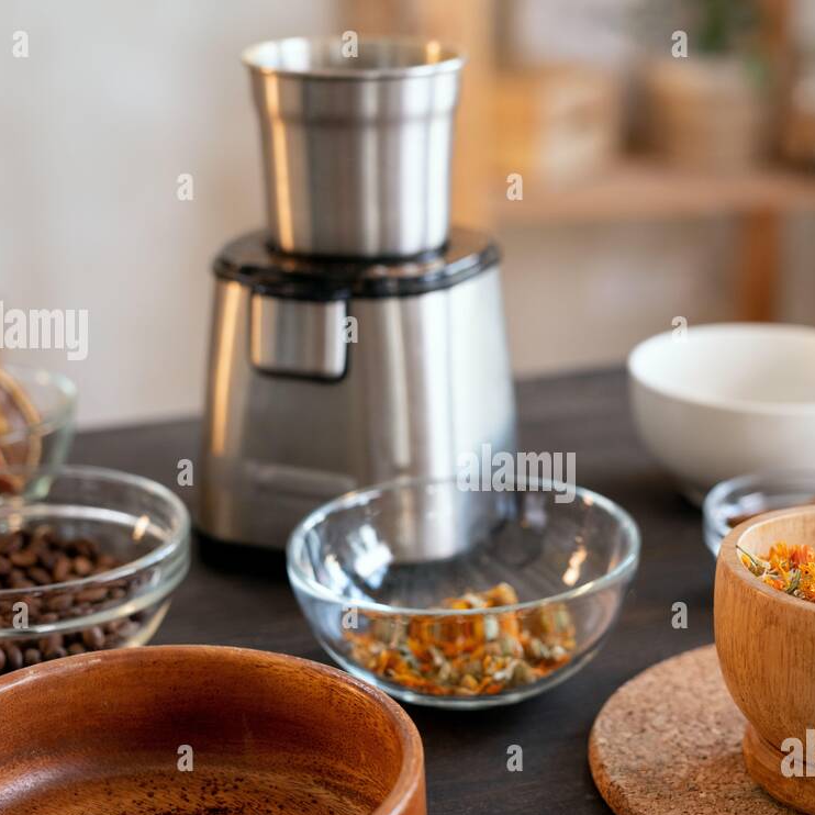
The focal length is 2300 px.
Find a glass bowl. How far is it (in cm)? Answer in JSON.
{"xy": [11, 616], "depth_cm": 84.8}
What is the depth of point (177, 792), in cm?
77.4
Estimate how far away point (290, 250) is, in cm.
95.0
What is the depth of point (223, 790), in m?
0.77
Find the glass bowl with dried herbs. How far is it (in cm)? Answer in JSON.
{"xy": [462, 584], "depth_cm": 93.4}
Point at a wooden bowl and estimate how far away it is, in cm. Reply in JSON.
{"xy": [130, 788], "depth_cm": 77.5}
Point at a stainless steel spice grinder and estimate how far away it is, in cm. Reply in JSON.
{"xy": [350, 296], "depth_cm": 93.0}
